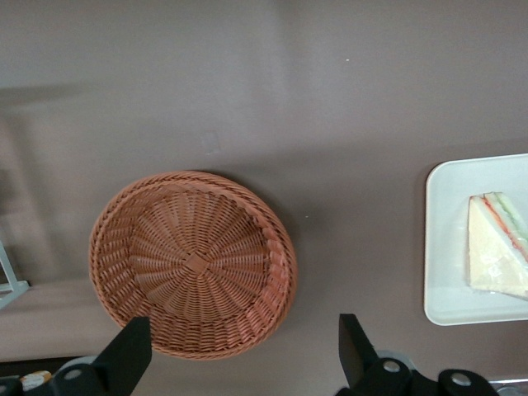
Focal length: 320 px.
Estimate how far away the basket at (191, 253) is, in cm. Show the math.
Physical size: about 29.1 cm
Edge pixels: (108, 204), (279, 324)
Apparent size = sqrt((279 - 108)^2 + (324 - 204)^2) = 209 px
Distance from the camera = focal length * physical size / apparent size = 320 * 29.1 / 209 = 44.6 cm
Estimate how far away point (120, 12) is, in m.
0.421
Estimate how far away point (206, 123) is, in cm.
45.3
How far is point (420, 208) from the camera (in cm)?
47.0
